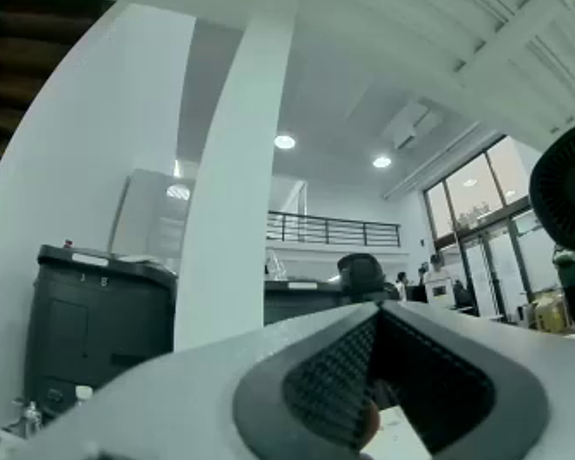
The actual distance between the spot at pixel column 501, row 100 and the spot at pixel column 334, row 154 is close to 4.95m.
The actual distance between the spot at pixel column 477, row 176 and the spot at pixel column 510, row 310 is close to 3.34m.
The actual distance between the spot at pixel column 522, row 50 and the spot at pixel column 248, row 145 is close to 2.27m.
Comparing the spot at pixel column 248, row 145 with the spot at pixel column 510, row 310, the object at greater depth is the spot at pixel column 510, row 310.
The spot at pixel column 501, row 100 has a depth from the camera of 1.62m.
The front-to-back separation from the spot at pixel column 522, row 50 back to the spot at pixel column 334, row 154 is 5.27m.
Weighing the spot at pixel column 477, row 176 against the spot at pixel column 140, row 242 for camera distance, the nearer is the spot at pixel column 140, row 242.
